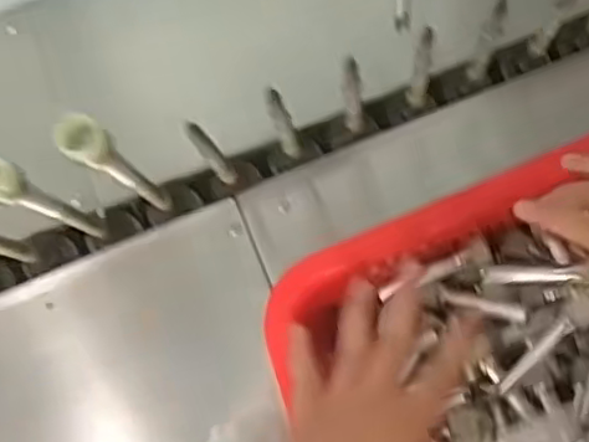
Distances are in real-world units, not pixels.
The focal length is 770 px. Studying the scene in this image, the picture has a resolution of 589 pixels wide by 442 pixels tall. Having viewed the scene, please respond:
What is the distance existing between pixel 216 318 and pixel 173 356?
0.071 m

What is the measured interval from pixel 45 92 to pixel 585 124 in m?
0.534

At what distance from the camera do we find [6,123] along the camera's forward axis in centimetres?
80.7

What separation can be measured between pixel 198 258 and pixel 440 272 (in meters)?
0.400

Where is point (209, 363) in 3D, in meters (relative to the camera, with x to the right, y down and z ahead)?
(-0.103, 0.176, 0.976)

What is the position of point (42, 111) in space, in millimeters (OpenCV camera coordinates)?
(-252, -112, 826)

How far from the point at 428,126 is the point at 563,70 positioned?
0.126 metres

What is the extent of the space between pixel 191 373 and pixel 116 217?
39.1cm

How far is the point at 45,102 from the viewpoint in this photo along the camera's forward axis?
82.6 cm

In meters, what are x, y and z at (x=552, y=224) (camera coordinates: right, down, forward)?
(0.146, 0.002, 0.426)

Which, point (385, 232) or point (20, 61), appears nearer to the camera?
point (385, 232)

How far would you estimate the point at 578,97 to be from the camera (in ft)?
2.128

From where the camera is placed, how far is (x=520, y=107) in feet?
2.128

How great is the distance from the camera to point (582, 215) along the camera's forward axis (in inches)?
16.51

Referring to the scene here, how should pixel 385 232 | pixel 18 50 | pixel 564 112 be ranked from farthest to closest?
pixel 18 50, pixel 564 112, pixel 385 232

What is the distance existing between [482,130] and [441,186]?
6.3 centimetres

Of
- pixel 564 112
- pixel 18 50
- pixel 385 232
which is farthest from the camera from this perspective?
pixel 18 50

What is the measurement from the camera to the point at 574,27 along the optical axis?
58.9cm

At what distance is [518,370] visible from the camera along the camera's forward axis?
575 mm

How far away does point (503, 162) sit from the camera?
2.189ft

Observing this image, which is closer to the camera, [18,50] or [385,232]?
[385,232]

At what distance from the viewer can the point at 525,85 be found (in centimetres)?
64.1
